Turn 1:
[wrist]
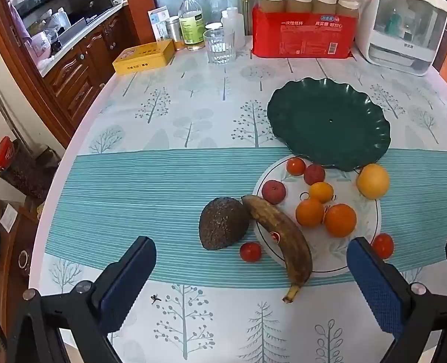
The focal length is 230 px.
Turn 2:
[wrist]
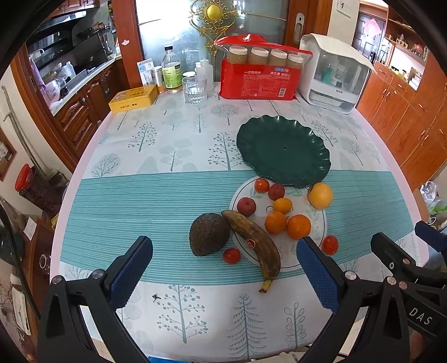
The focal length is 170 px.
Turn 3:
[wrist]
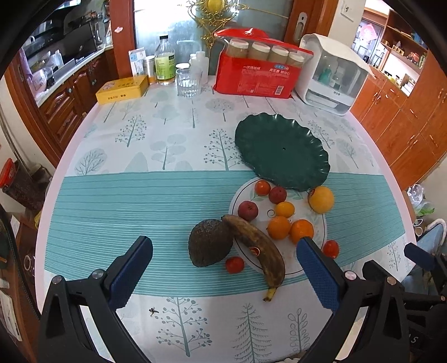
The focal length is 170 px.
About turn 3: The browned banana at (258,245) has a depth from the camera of 242 millimeters.
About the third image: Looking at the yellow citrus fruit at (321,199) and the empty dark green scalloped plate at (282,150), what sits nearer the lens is the yellow citrus fruit.
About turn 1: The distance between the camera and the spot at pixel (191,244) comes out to 313 millimeters.
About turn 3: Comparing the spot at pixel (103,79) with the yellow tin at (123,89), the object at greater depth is the spot at pixel (103,79).
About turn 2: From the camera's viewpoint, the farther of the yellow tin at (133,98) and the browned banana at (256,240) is the yellow tin.
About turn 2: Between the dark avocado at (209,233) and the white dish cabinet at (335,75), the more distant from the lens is the white dish cabinet.
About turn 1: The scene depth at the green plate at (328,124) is 387 millimeters.
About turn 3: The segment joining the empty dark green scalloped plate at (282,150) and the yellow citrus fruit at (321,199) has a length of 154 millimeters.
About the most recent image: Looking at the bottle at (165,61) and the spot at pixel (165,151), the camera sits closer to the spot at pixel (165,151).
